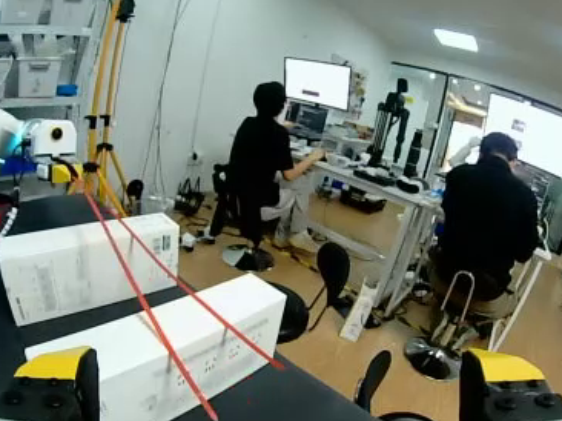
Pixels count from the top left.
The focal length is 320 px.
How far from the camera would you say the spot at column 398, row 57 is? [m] Approximately 5.28 m.
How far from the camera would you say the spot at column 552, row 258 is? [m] Approximately 3.59 m.
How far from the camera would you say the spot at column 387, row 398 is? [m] Approximately 1.23 m.
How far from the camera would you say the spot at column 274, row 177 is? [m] Approximately 1.90 m.
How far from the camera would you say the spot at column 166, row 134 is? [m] Approximately 2.70 m.
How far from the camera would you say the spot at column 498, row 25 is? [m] Approximately 2.55 m.
